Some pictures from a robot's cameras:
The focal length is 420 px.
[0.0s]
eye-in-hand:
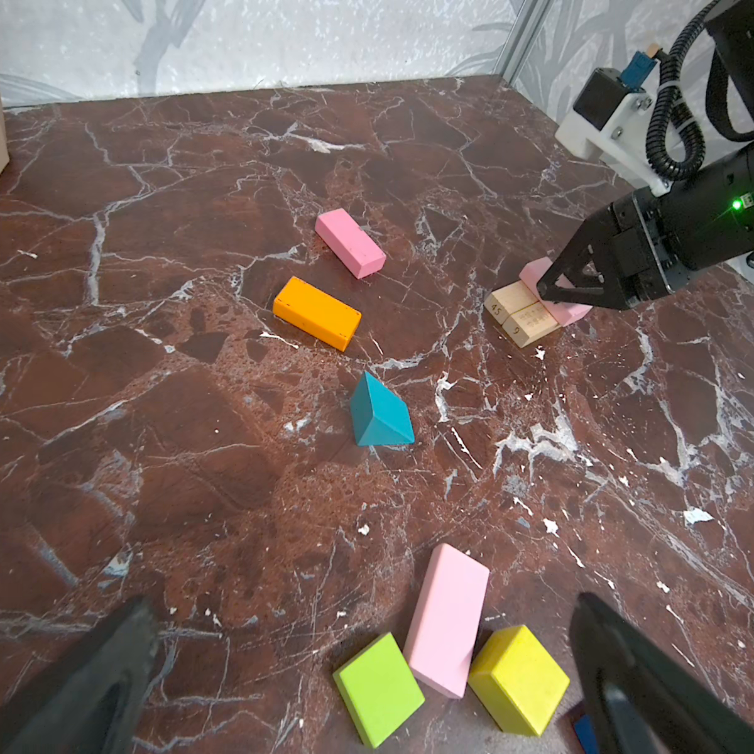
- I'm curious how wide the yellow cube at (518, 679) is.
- Side to side, the width of the yellow cube at (518, 679) is about 4.0 centimetres.
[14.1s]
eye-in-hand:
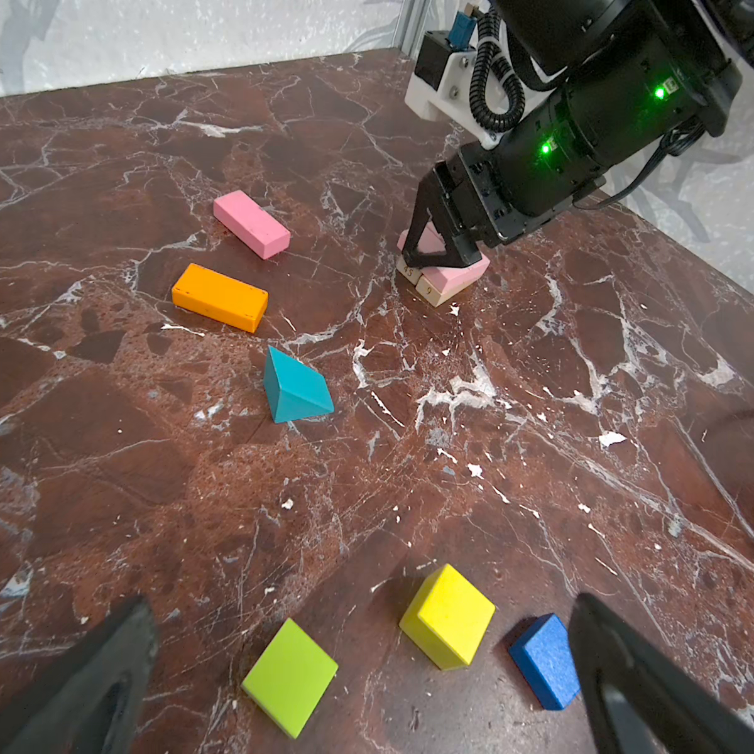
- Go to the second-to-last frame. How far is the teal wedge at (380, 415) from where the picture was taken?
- The teal wedge at (380, 415) is at a depth of 24.7 centimetres.
